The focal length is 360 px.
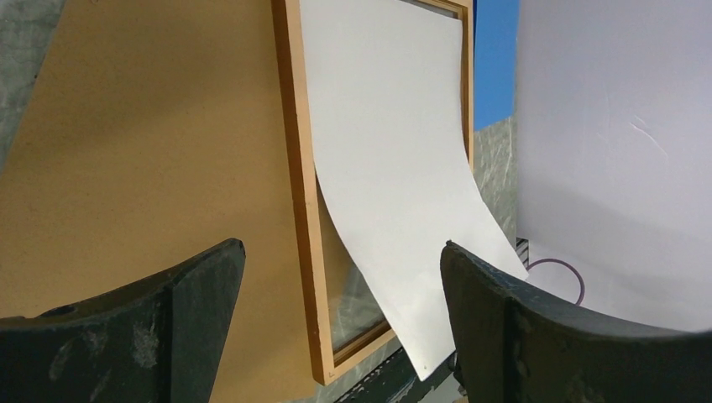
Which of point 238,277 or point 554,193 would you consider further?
point 554,193

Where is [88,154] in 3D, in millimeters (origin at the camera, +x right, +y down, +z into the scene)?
(-176, -32, 237)

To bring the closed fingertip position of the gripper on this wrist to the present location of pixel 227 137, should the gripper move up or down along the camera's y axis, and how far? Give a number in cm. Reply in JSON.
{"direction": "up", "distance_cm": 7.3}

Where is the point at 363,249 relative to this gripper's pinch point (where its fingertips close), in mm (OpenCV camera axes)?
(16, 37, 278)

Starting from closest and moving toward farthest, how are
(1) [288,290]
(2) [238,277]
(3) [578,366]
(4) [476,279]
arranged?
1. (3) [578,366]
2. (4) [476,279]
3. (2) [238,277]
4. (1) [288,290]

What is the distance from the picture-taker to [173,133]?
0.895 feet

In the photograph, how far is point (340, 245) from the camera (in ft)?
1.343

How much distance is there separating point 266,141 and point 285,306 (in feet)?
0.539

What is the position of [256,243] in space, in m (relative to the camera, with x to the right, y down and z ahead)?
(-0.090, 0.036, 0.332)

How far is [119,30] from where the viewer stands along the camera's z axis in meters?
0.242

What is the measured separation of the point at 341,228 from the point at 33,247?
0.258 meters

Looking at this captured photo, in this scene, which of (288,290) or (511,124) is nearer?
(288,290)

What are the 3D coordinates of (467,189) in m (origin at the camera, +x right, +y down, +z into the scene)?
(0.172, -0.022, 0.558)

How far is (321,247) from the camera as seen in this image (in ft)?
1.274

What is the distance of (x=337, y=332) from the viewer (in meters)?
0.423

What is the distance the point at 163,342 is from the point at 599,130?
79.8cm

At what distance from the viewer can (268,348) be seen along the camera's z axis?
0.354m

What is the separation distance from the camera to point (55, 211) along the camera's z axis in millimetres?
229

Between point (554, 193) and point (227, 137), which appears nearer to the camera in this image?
point (227, 137)

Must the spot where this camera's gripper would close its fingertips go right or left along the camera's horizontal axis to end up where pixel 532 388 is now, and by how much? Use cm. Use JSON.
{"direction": "right", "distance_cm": 4.2}

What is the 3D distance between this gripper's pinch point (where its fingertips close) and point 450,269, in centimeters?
4.5

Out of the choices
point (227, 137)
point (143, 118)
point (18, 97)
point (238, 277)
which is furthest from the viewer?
point (227, 137)

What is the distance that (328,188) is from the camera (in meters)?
0.386

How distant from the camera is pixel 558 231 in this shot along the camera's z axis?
77.9 centimetres

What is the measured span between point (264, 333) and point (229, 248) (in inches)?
9.69

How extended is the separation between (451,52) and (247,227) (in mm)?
394

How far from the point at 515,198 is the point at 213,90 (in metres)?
0.657
